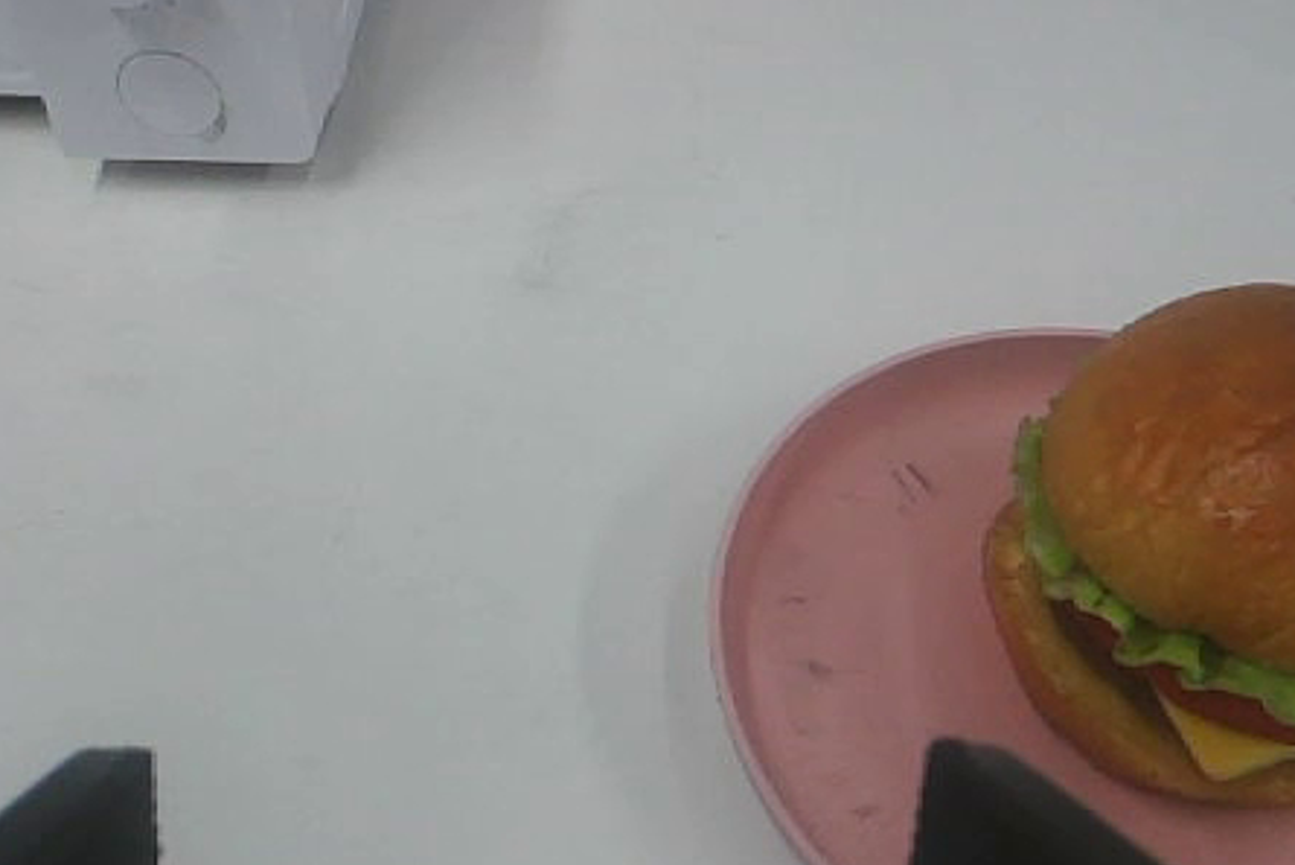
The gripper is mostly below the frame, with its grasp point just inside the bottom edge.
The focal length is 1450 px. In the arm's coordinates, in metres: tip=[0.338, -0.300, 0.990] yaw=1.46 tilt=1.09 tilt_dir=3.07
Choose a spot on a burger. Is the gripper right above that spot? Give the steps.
Burger: pixel (1246, 548)
Going straight down, the gripper lands: below the image
Offset right in the image ≈ 0.137 m
Offset up in the image ≈ 0.121 m
Image right, in the arm's axes = (cos(yaw), sin(yaw)) = (cos(1.46), sin(1.46)) = (0.111, 0.994)
Image up, in the arm's axes = (-sin(yaw), cos(yaw)) = (-0.994, 0.111)
Move = offset right × image right + offset up × image up = 0.137 × (0.111, 0.994) + 0.121 × (-0.994, 0.111) = (-0.105, 0.150) m
New position = tip + move = (0.338, -0.300) + (-0.105, 0.150) = (0.233, -0.150) m
Length of the move = √((-0.105)² + 0.150²) = 0.183 m
Lined up (within 0.02 m)? 0.183 ≥ 0.02, so no
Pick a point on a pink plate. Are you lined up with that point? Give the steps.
Pink plate: pixel (880, 618)
Going straight down, the gripper lands: below the image
Offset right in the image ≈ 0.088 m
Offset up in the image ≈ 0.170 m
Image right, in the arm's axes = (cos(yaw), sin(yaw)) = (cos(1.46), sin(1.46)) = (0.111, 0.994)
Image up, in the arm's axes = (-sin(yaw), cos(yaw)) = (-0.994, 0.111)
Move = offset right × image right + offset up × image up = 0.088 × (0.111, 0.994) + 0.170 × (-0.994, 0.111) = (-0.159, 0.106) m
New position = tip + move = (0.338, -0.300) + (-0.159, 0.106) = (0.179, -0.194) m
Length of the move = √((-0.159)² + 0.106²) = 0.191 m
Lined up (within 0.02 m)? 0.191 ≥ 0.02, so no
